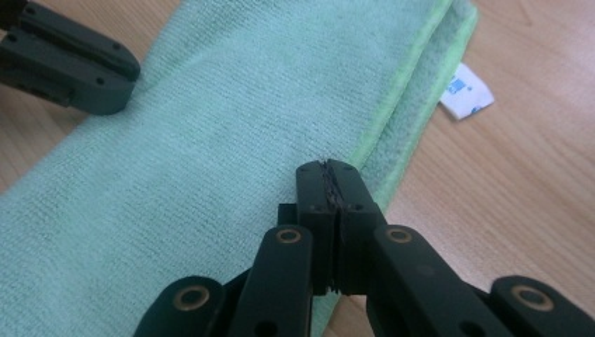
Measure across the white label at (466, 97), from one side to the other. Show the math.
Physical size ≈ 1.7 cm
Opposite edges: (451, 82), (478, 109)
Size in the image = √((478 − 451)² + (109 − 82)²) = 38 px
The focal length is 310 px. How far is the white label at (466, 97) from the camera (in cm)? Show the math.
Depth = focal length × physical size ÷ size in the image = 310 × 1.7 ÷ 38 = 13.9 cm
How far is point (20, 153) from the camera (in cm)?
13.6
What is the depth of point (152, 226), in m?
0.098
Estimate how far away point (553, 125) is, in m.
0.125
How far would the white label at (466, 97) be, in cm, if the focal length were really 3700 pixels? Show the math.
Depth = focal length × physical size ÷ size in the image = 3700 × 1.7 ÷ 38 = 165.5 cm
